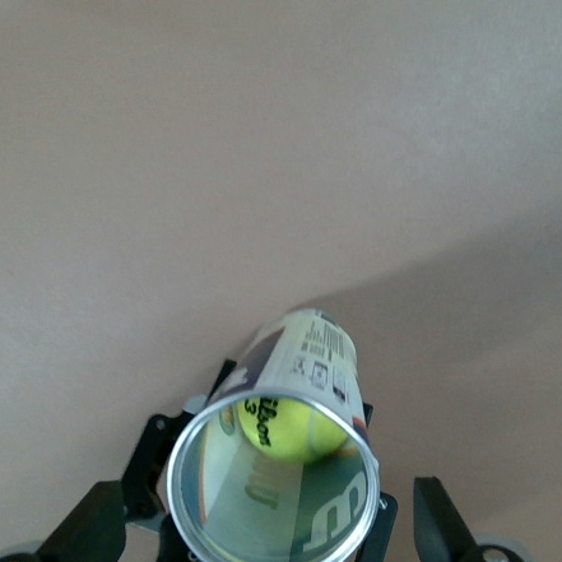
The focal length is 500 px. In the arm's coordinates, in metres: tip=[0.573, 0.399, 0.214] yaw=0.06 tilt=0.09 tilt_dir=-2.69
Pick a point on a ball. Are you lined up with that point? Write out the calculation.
Ball: pixel (293, 427)
Where the gripper would land: (292, 404)
Gap right in the picture ~ 0.000 m
Gap up in the picture ~ -0.013 m
Picture right, in the arm's axes = (cos(yaw), sin(yaw)) = (cos(0.06), sin(0.06)) = (0.998, 0.060)
Picture up, in the arm's axes = (-sin(yaw), cos(yaw)) = (-0.060, 0.998)
Move = gap right * picture right + gap up * picture up = 0.000 * (0.998, 0.060) + (-0.013) * (-0.060, 0.998) = (0.001, -0.013) m
Target = tip + move = (0.573, 0.399) + (0.001, -0.013) = (0.574, 0.386) m
Length of the move = sqrt(0.001**2 + (-0.013)**2) = 0.013 m
Lined up (within 0.02 m)? 0.013 < 0.02, so yes
